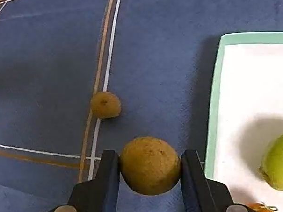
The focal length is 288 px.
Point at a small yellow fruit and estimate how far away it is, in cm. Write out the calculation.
Position in the image: (105, 103)
Edges: (89, 105), (121, 105)
Size in the image = 121 - 89 = 32 px
Actual size ≈ 2.6 cm
Distance = focal length * actual size / size in the image = 288 * 2.6 / 32 = 23.4 cm
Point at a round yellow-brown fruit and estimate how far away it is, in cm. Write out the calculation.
Position in the image: (149, 164)
Edges: (149, 136), (149, 195)
Size in the image = 195 - 136 = 59 px
Actual size ≈ 2.4 cm
Distance = focal length * actual size / size in the image = 288 * 2.4 / 59 = 11.7 cm
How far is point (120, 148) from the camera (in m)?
0.23
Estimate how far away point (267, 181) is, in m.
0.17
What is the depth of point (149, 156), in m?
0.11
